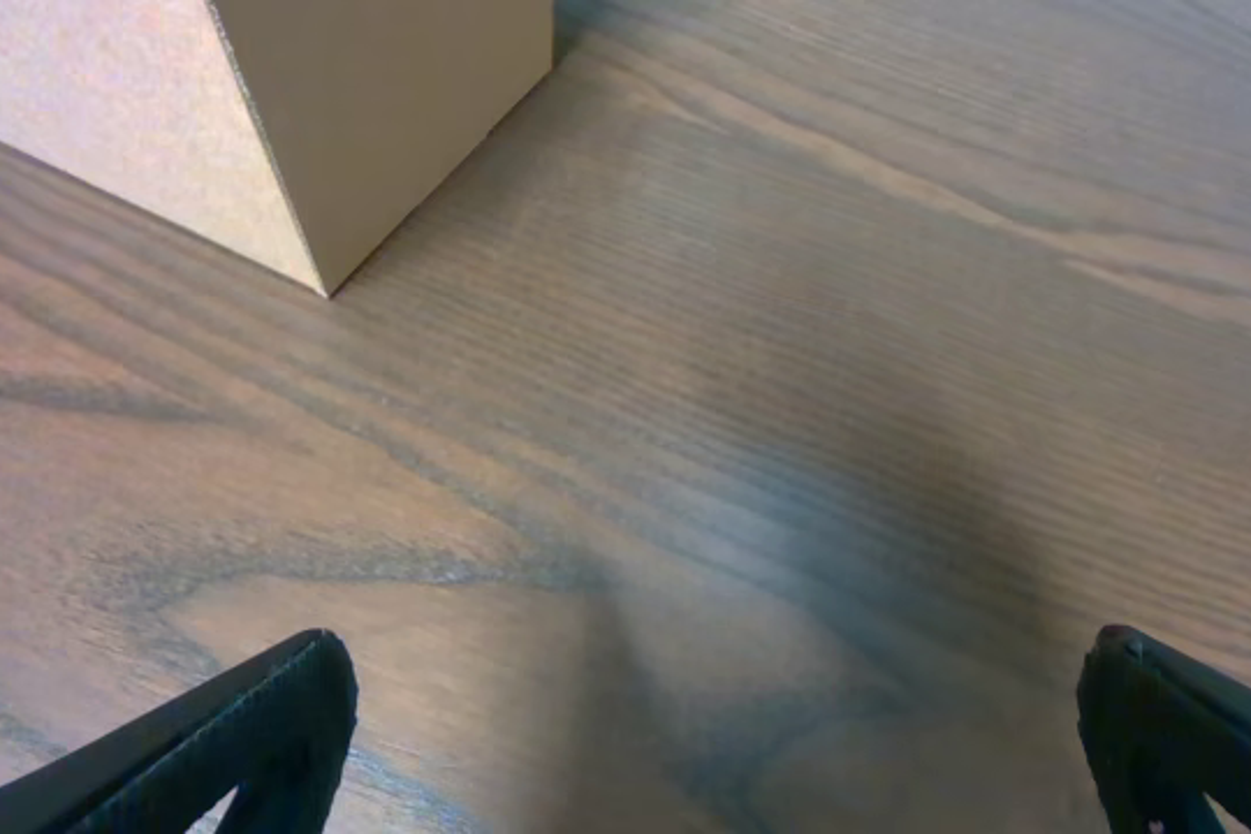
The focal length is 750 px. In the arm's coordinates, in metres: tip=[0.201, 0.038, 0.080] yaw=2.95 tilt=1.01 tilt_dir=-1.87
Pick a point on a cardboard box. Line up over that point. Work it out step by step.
Cardboard box: pixel (269, 116)
Going straight down, the gripper lands at: (641, 783)
Error right in the picture: about -0.099 m
Error up in the picture: about 0.128 m
Picture right, in the arm's axes = (cos(yaw), sin(yaw)) = (cos(2.95), sin(2.95)) = (-0.982, 0.190)
Picture up, in the arm's axes = (-sin(yaw), cos(yaw)) = (-0.190, -0.982)
Move = error right * picture right + error up * picture up = -0.099 * (-0.982, 0.190) + 0.128 * (-0.190, -0.982) = (0.073, -0.145) m
Goal = tip + move = (0.201, 0.038) + (0.073, -0.145) = (0.274, -0.107) m
Distance to move = sqrt(0.073^2 + (-0.145)^2) = 0.162 m
Lined up already (within 0.02 m)? 0.162 >= 0.02, so no
